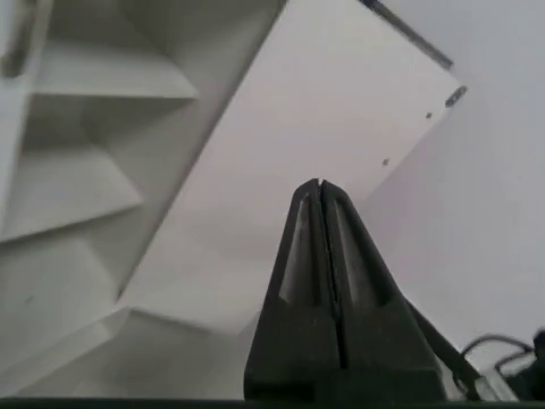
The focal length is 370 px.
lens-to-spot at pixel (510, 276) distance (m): 0.672
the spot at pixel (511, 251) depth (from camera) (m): 0.661
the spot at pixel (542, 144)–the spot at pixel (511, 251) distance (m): 0.201
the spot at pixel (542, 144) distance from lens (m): 0.581
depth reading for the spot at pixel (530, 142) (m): 0.589
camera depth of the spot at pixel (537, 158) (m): 0.591
